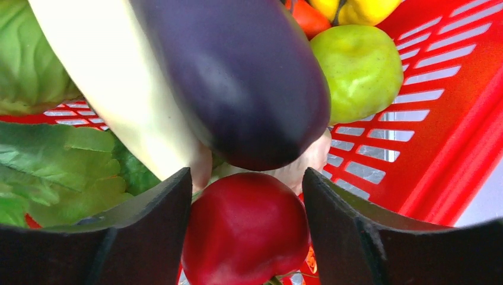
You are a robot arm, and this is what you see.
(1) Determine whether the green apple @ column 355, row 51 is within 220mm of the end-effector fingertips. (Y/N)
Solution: Y
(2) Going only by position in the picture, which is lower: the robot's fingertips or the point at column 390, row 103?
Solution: the robot's fingertips
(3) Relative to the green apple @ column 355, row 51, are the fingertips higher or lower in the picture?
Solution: lower
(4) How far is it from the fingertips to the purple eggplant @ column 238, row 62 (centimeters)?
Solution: 6.8cm
